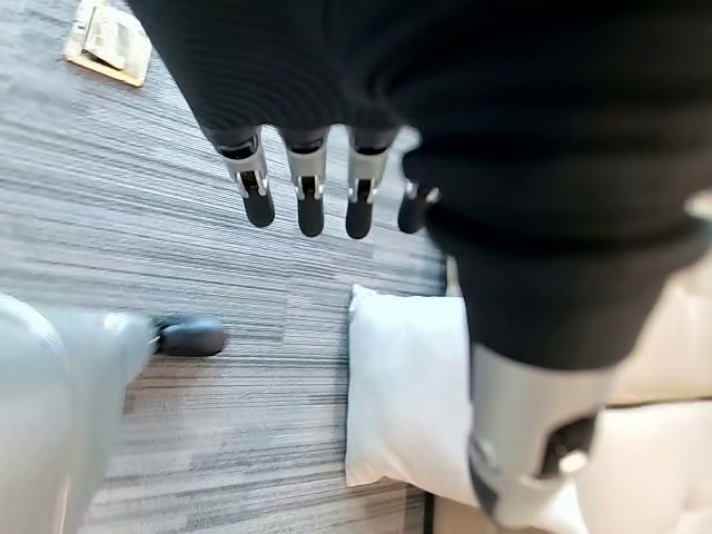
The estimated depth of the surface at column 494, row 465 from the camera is 2.9 inches.
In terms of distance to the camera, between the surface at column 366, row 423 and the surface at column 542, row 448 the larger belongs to the surface at column 366, row 423.
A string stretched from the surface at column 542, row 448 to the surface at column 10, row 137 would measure 25.4 inches.
